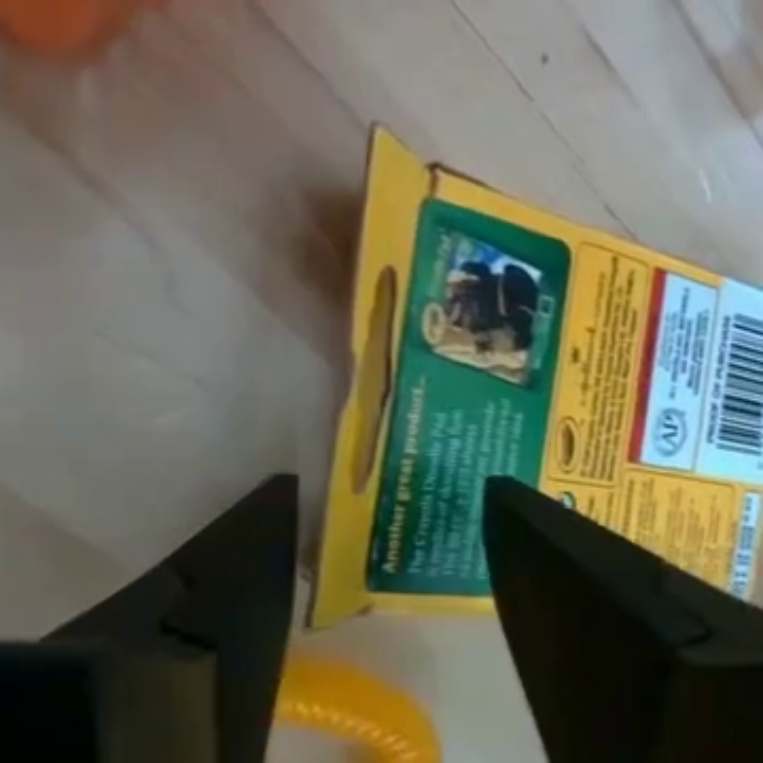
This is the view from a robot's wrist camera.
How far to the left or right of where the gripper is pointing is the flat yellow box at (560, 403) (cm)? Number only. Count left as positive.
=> -3
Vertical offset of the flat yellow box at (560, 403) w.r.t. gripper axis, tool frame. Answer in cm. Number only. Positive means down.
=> -1
